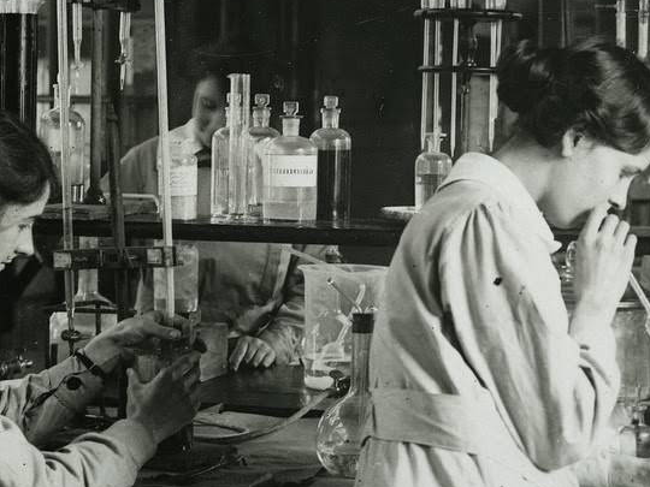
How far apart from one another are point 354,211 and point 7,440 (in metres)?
4.18

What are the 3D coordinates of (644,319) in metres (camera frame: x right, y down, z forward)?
(0.55, 0.13, 2.26)

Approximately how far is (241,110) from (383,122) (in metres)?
3.51

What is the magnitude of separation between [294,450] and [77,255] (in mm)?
540

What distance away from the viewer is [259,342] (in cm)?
316

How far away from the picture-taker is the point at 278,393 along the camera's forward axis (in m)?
2.79

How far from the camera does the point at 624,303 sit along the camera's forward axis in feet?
7.47

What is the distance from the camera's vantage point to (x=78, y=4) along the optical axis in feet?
7.14

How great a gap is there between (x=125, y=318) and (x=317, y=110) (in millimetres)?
4073

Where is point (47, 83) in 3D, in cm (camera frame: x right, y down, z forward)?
(-126, -73, 595)

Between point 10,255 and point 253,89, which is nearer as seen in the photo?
point 10,255

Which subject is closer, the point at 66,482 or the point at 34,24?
the point at 66,482

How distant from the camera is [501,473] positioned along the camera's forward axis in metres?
1.72

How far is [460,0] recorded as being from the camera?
7.89 ft

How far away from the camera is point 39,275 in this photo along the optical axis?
4.67m

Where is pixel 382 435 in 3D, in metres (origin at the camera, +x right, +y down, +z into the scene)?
(0.08, 0.26, 1.76)

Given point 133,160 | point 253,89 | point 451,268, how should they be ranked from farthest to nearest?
1. point 253,89
2. point 133,160
3. point 451,268

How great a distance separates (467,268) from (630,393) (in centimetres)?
69

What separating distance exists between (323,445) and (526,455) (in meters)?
0.52

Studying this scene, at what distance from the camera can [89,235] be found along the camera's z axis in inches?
98.8

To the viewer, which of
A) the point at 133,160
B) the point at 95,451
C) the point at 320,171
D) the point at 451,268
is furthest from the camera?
the point at 133,160

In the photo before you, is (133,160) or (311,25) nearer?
(133,160)

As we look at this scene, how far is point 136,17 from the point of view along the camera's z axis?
21.9 ft
